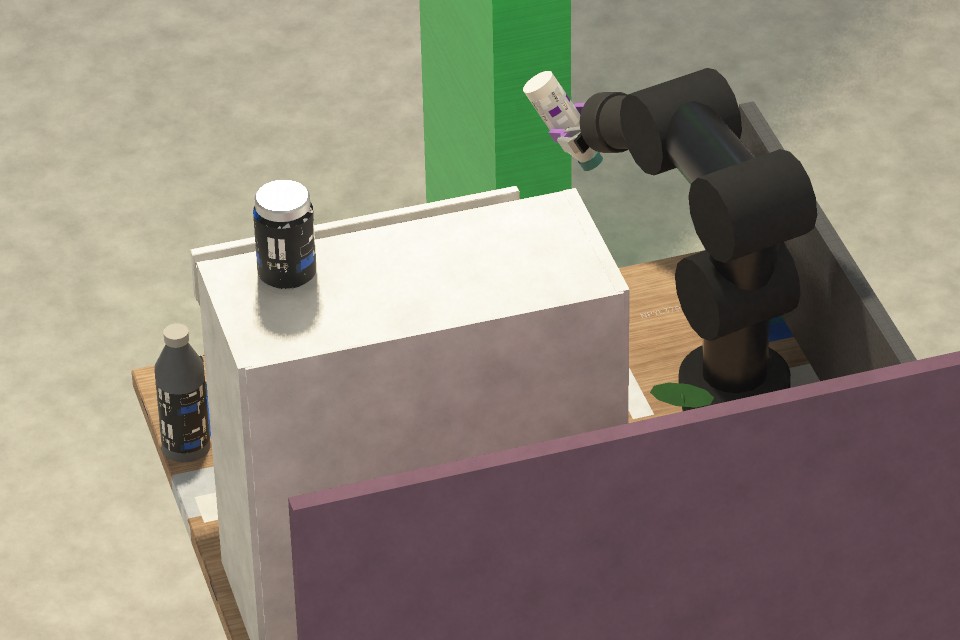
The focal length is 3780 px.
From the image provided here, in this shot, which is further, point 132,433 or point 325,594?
point 132,433

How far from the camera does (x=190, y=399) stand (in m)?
4.546

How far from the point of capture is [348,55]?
6.618 meters

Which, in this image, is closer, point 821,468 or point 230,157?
point 821,468

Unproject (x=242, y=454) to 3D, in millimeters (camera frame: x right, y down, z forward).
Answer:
(-260, 147, 4131)

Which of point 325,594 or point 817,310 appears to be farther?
point 817,310

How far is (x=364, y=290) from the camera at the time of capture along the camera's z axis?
4.139m

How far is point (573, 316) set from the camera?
13.538ft

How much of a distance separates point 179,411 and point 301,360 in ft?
1.754

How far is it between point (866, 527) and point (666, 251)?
7.342ft

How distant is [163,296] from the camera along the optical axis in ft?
20.024

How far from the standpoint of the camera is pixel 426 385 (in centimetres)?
412.5

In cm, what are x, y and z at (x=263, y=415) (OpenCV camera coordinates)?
(-23.4, 10.3, 408.4)

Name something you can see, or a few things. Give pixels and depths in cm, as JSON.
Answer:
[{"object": "jar", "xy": [284, 234], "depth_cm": 408.8}]

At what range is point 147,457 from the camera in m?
5.797

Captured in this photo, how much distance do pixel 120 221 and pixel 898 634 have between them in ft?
8.117

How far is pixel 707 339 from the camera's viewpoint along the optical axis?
4568 mm

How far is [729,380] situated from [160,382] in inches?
27.32
